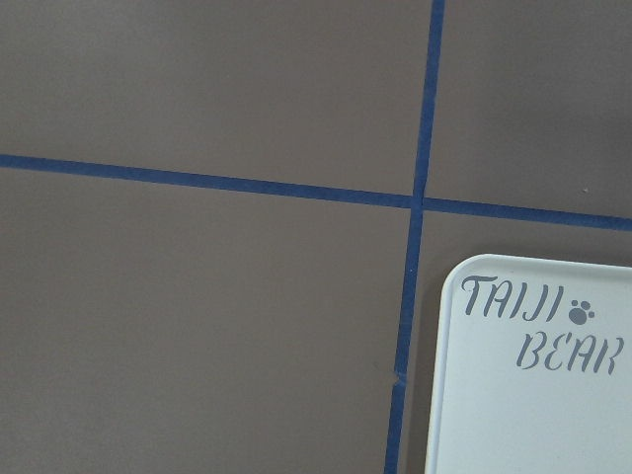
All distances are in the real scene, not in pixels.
Q1. Any idea how far pixel (507, 51) is from pixel (480, 349)?
A1. 230 millimeters

Q2. Guess how far pixel (480, 349) is from the lens.
A2. 352 millimeters

Q3. How far into the scene is pixel (544, 307), counting from the camera?
A3. 352 millimeters

Q4. Depth to pixel (335, 53), please.
A4. 353 millimeters

